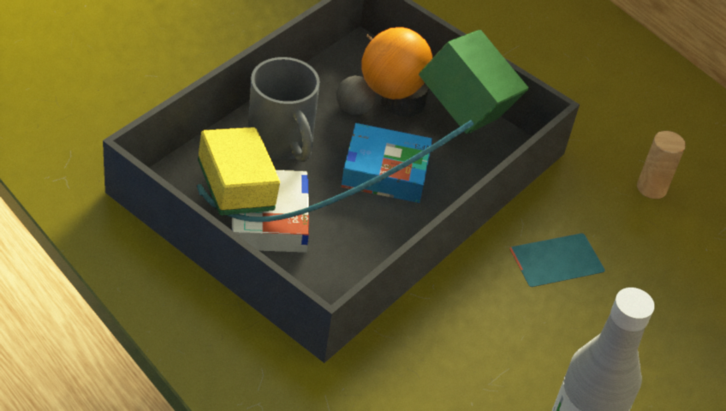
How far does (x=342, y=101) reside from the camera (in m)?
1.453

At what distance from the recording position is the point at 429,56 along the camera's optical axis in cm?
142.7

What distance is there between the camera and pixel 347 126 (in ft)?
4.802

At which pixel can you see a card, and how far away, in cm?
(556,259), 136.8 cm

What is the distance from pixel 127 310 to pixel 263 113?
25.4 centimetres

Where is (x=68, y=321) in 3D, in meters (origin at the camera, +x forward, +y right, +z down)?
(2.184, -0.481, 0.189)

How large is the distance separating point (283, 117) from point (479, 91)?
0.203 m

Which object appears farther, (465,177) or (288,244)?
(465,177)

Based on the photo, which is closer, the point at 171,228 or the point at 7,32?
the point at 171,228

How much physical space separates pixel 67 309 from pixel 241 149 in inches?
38.30

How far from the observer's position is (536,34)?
5.289 ft

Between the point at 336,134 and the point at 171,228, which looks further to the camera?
the point at 336,134

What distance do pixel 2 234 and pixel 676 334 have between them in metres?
1.345

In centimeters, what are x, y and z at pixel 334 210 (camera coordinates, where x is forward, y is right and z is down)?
(137.8, -3.0, 0.5)

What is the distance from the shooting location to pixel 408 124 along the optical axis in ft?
4.844

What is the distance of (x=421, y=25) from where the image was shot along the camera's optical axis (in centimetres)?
151.0

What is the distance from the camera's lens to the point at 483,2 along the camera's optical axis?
1642 millimetres

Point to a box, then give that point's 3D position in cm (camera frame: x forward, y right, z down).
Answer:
(383, 157), at (139.6, 2.1, -5.0)

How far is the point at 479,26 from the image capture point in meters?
1.610
